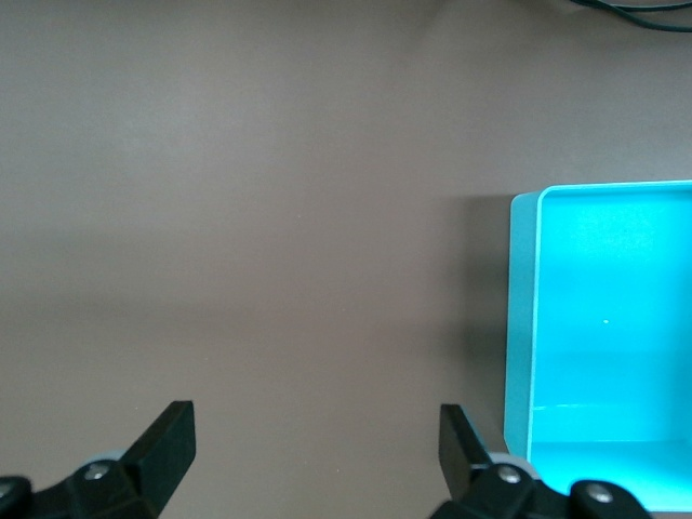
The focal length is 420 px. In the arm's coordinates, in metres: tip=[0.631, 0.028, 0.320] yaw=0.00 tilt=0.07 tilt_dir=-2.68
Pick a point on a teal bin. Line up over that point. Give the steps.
Teal bin: pixel (599, 332)
Going straight down, the gripper lands at: (353, 272)
Offset right in the image ≈ 0.283 m
Offset up in the image ≈ -0.073 m
Image right, in the arm's axes = (cos(yaw), sin(yaw)) = (cos(0.00), sin(0.00)) = (1.000, 0.000)
Image up, in the arm's axes = (-sin(yaw), cos(yaw)) = (0.000, 1.000)
Move = offset right × image right + offset up × image up = 0.283 × (1.000, 0.000) + (-0.073) × (0.000, 1.000) = (0.283, -0.073) m
Goal = tip + move = (0.631, 0.028) + (0.283, -0.073) = (0.914, -0.045) m
Length of the move = √(0.283² + (-0.073)²) = 0.292 m
Lined up before moving (within 0.02 m)? 0.292 ≥ 0.02, so no
